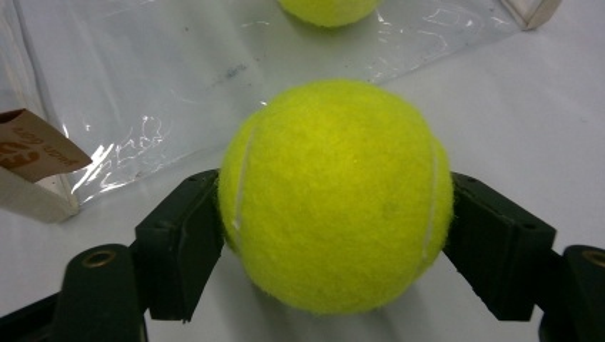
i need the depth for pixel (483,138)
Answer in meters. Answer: 0.141 meters.
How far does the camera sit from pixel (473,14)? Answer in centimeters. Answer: 16.9 centimeters.
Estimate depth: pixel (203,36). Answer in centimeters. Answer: 15.7 centimeters.
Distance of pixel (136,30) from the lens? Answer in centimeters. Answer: 15.7 centimeters.
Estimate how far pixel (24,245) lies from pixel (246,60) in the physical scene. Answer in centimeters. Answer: 11.9 centimeters.
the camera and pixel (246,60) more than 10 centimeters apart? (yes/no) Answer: Yes.
